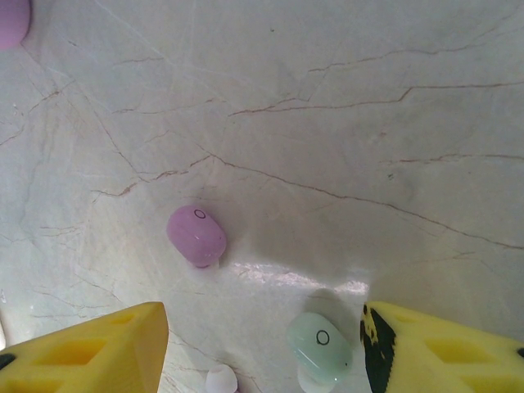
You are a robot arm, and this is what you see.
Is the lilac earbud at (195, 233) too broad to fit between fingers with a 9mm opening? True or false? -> True.
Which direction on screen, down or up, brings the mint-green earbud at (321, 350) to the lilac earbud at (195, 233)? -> Up.
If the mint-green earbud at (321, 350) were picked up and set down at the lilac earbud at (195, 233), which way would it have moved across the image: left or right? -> Left.
